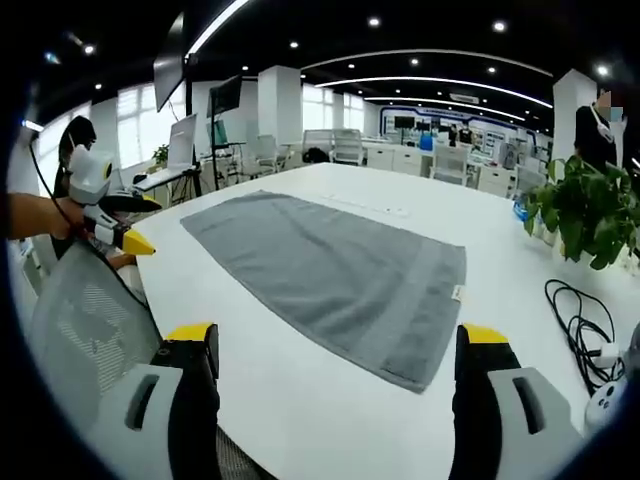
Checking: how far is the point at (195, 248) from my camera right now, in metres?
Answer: 0.415 metres
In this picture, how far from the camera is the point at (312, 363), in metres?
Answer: 0.204 metres
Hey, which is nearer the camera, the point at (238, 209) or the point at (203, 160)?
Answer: the point at (238, 209)
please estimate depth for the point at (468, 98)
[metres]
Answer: 3.957 metres
